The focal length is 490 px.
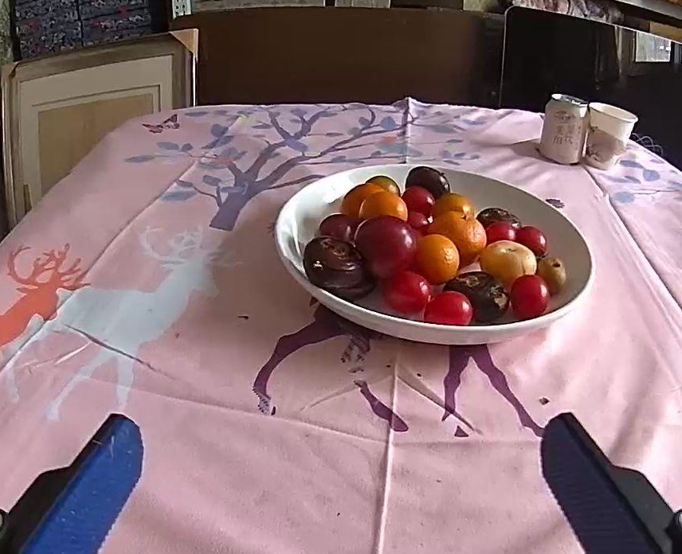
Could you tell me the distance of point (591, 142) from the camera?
610 mm

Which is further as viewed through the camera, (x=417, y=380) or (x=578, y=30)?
(x=578, y=30)

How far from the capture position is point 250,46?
4.127 feet

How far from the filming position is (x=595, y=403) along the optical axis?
0.895 ft

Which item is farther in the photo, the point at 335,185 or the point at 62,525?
the point at 335,185

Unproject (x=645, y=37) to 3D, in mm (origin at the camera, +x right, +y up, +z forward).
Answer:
(908, 720, 1128)

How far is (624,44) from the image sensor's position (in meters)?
1.143

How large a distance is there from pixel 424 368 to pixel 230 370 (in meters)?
0.122

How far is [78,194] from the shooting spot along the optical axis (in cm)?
49.3

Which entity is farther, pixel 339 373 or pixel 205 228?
pixel 205 228

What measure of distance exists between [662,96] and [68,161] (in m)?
1.819

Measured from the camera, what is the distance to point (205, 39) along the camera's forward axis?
1240 millimetres

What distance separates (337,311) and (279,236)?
8.3 cm

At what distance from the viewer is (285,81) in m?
1.303

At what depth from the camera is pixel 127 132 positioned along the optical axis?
2.254ft

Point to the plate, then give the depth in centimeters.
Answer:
(574, 273), 35.3 centimeters

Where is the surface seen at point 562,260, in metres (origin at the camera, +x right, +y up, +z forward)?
(0.184, 0.014, 0.378)

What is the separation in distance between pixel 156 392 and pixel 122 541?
103 mm
